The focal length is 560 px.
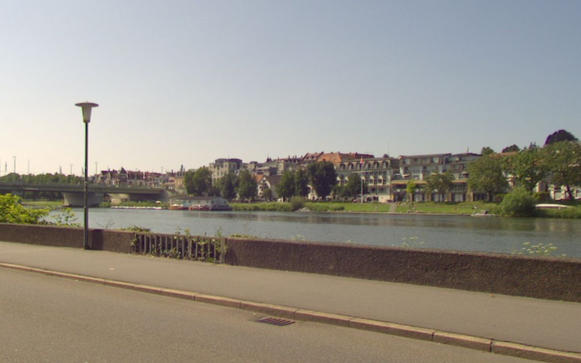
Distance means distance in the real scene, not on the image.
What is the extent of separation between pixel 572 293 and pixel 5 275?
9670 millimetres

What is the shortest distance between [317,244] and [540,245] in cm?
367

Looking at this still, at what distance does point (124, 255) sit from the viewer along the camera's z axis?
13590mm

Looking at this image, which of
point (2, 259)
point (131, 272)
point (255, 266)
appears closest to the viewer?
point (131, 272)

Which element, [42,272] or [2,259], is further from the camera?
[2,259]

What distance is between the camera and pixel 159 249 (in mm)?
13214

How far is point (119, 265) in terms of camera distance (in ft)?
38.8

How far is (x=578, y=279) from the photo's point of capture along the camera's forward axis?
850 centimetres

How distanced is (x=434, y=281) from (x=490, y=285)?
0.85 m

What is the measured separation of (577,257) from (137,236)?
30.4 feet

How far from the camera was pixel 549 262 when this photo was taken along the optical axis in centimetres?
864

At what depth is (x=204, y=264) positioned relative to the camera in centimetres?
1189

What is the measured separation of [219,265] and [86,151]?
18.5 feet

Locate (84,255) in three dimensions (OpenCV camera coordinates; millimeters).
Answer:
(-5179, 1802, 13629)

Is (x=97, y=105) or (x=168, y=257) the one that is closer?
(x=168, y=257)

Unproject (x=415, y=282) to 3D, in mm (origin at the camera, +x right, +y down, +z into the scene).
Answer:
(2027, 1622, 9722)

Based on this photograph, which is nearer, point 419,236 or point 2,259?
point 419,236

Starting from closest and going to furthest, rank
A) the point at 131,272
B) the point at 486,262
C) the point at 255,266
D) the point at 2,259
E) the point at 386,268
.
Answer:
the point at 486,262 < the point at 386,268 < the point at 131,272 < the point at 255,266 < the point at 2,259

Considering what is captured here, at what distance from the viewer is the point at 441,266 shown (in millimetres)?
9485

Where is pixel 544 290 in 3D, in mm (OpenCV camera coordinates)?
(3597, 1529, 8715)

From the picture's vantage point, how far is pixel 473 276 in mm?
9209

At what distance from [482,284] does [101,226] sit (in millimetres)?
11975

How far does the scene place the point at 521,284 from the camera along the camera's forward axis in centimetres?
886
